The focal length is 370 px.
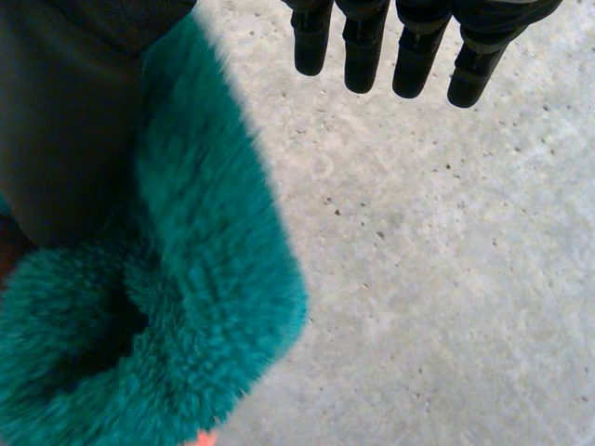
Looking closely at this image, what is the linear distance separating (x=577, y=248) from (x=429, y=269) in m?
0.232

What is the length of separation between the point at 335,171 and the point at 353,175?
0.094 ft

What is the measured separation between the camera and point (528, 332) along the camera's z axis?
57.2cm

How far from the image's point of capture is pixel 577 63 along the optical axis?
53.9cm

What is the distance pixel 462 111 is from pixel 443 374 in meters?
0.411

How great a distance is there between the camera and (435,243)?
22.07 inches

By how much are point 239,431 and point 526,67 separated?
71.6 centimetres

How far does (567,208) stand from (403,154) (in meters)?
0.269

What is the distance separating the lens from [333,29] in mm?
533

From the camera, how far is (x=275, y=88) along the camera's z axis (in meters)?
0.540

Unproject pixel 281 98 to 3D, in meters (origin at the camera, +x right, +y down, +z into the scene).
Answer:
(-0.019, -0.179, 0.542)

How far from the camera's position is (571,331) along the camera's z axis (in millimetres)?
572

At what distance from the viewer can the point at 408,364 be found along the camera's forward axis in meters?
0.576

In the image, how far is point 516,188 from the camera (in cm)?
55.4

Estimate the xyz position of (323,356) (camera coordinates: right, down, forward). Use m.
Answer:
(0.047, 0.214, 0.575)

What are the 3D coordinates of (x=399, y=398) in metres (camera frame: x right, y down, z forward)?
(0.168, 0.285, 0.581)

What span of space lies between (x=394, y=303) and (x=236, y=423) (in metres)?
0.317

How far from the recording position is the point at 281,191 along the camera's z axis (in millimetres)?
553
